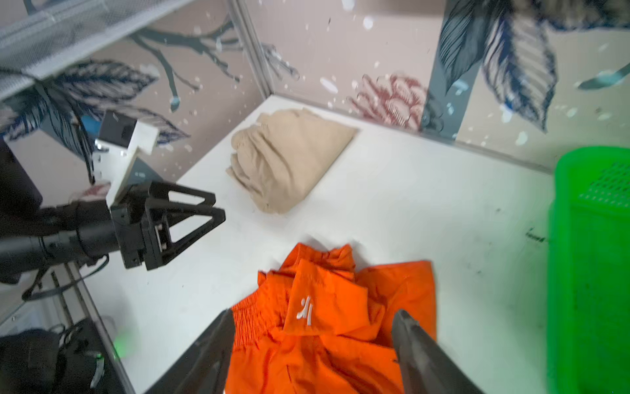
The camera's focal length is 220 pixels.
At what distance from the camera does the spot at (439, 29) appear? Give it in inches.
It's about 16.5 in away.
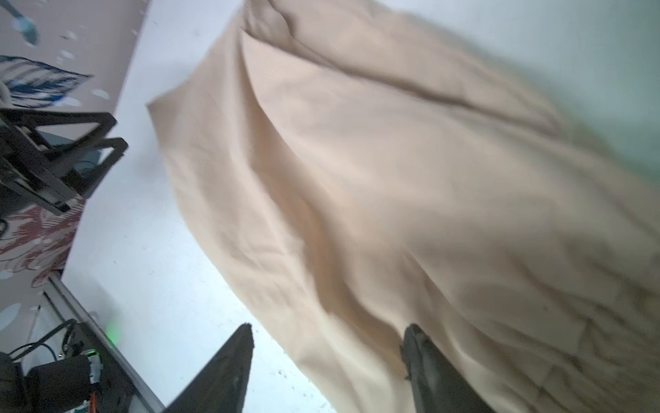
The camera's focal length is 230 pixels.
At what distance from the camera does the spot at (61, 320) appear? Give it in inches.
It's about 17.5 in away.
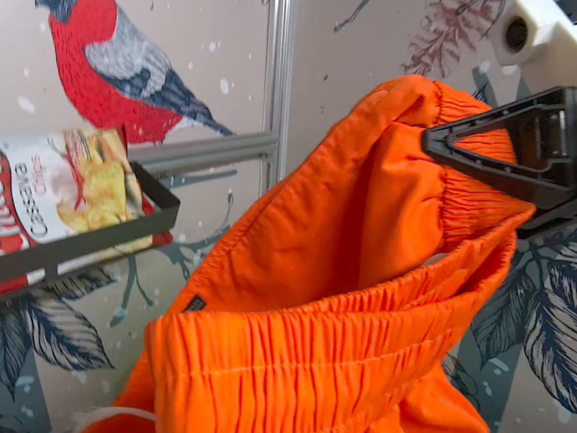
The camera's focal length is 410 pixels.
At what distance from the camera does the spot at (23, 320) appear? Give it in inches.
It's about 21.7 in away.
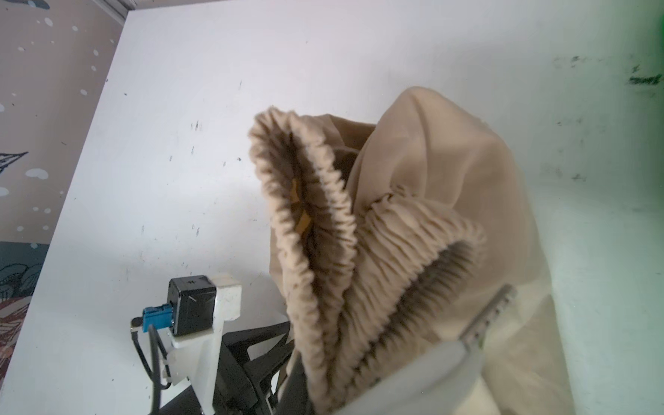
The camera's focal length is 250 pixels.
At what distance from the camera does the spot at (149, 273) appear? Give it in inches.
It's about 14.1 in away.
